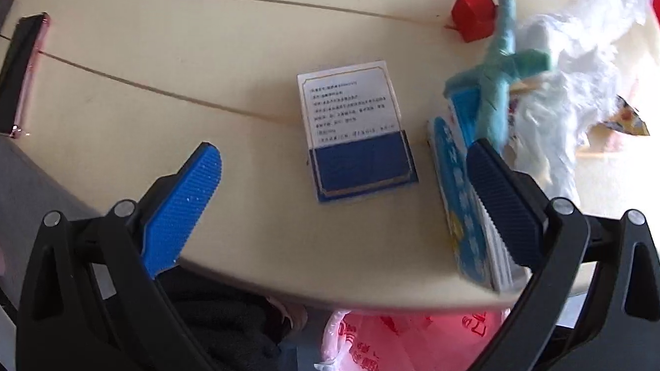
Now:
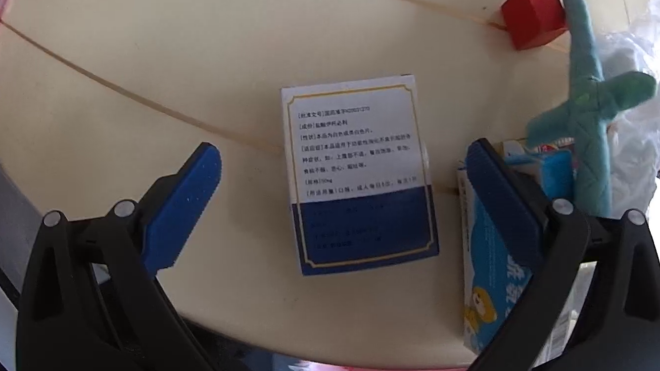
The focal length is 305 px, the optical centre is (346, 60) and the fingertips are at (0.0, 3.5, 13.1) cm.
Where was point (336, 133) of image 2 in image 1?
[336, 99]
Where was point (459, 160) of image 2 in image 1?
[427, 120]
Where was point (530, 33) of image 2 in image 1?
[469, 26]
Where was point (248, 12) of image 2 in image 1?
[266, 32]
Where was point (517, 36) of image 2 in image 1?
[463, 31]
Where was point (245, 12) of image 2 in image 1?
[264, 32]
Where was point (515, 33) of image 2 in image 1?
[462, 30]
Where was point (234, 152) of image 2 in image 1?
[265, 127]
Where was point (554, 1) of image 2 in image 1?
[487, 1]
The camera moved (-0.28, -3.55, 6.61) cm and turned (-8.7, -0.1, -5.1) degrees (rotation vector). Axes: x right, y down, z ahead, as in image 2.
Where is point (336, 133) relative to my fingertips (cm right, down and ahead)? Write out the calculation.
Same point in image 1: (336, 99)
Lens distortion: small
Corrected for the turn = (336, 99) rotated by (8.7, 0.1, 5.1) degrees = (335, 52)
Disparity in y = 52 − 133 = -81 px
Pixels from centre = 52 − 60 = -8 px
Depth = (focal length × move down − pixels from centre × move ahead) ÷ disparity = (305 × (-3.55) − (-8) × 6.61) ÷ (-81) = (-1082.75 − (-52.88)) ÷ (-81) = -1029.87 ÷ (-81) = 12.7 cm
Right of the camera = (x − centre x) × depth ÷ focal length = (336 − 346) × 12.7 ÷ 305 = -0.4 cm
Down from the camera = (y − centre y) × depth ÷ focal length = (133 − 60) × 12.7 ÷ 305 = 3.0 cm
From the fingertips = (right, down, depth) − fingertips = (-0.4, 3.0, 12.7) − (0.0, 3.5, 13.1) = (-0.4, -0.5, -0.4) cm
Between the fingers? yes
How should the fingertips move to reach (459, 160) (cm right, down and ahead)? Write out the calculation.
Same point in image 1: (427, 120)
Lens distortion: large, but it mostly cancels out here
Corrected for the turn = (427, 120) rotated by (8.7, 0.1, 5.1) degrees = (422, 80)
Disparity in y = 80 − 160 = -80 px
Pixels from centre = 80 − 60 = 20 px
Depth = (focal length × move down − pixels from centre × move ahead) ÷ disparity = (305 × (-3.55) − 20 × 6.61) ÷ (-80) = (-1082.75 − 132.2) ÷ (-80) = -1214.95 ÷ (-80) = 15.2 cm
Right of the camera ≈ 6.1 cm
Down from the camera ≈ 5.4 cm
From the fingertips = (right, down, depth) − fingertips = (6.1, 5.4, 15.2) − (0.0, 3.5, 13.1) = (6.1, 1.9, 2.1) cm
Between the fingers? no
